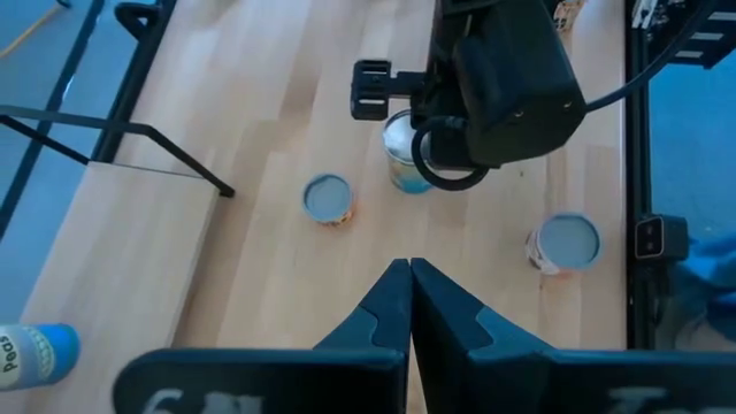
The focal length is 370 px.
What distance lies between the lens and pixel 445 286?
85 millimetres

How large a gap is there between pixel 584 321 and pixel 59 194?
6.478ft

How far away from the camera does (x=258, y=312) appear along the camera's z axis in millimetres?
467

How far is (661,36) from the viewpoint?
54.3 cm

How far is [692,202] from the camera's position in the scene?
120.9 centimetres

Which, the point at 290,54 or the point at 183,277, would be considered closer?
the point at 183,277

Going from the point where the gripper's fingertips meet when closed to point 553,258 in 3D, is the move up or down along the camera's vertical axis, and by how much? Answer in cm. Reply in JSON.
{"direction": "down", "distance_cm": 3.2}

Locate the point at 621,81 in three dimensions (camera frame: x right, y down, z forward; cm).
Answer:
(34.3, -17.7, 50.5)

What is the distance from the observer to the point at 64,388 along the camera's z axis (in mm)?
421

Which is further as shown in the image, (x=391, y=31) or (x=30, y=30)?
(x=30, y=30)

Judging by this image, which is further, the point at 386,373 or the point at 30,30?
the point at 30,30

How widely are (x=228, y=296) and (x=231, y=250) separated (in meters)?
0.06

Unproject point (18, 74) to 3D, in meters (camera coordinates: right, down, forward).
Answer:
(-1.710, -0.662, 1.793)

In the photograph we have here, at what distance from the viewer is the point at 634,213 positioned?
17.59 inches

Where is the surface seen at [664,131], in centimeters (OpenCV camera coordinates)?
(102.6, -27.6, 129.0)

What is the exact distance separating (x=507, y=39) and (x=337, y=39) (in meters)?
0.45

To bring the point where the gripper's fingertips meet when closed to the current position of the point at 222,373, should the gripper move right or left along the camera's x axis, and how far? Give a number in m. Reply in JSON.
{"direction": "left", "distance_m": 0.024}

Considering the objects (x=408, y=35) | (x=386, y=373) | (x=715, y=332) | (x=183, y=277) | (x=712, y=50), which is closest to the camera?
(x=386, y=373)

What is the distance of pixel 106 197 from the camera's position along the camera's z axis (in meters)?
0.49

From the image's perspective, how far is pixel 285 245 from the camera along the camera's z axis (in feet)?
1.60

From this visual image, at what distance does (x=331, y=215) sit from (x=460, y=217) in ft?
0.53

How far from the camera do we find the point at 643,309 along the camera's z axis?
1.370 ft

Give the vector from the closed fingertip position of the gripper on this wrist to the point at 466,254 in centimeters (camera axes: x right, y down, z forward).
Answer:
(10.7, 3.5, 34.9)

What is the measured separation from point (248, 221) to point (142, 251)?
13.3cm

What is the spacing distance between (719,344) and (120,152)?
1.48m

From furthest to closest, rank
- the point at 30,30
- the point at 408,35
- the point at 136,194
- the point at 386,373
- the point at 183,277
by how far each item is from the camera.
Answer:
the point at 30,30 → the point at 408,35 → the point at 136,194 → the point at 183,277 → the point at 386,373

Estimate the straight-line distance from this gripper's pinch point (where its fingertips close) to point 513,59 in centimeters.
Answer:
13.1
